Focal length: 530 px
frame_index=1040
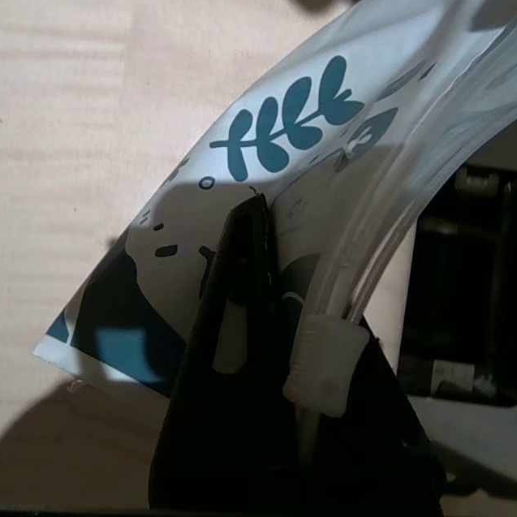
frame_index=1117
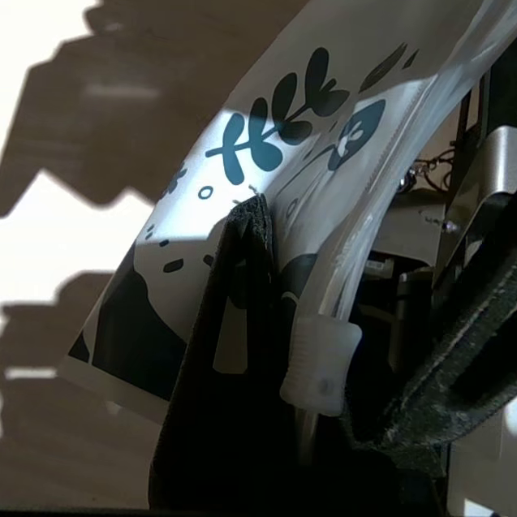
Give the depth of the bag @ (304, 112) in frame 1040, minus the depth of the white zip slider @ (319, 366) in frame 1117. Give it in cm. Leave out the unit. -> 6.4
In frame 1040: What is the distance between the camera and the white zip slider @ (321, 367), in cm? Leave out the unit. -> 7.4
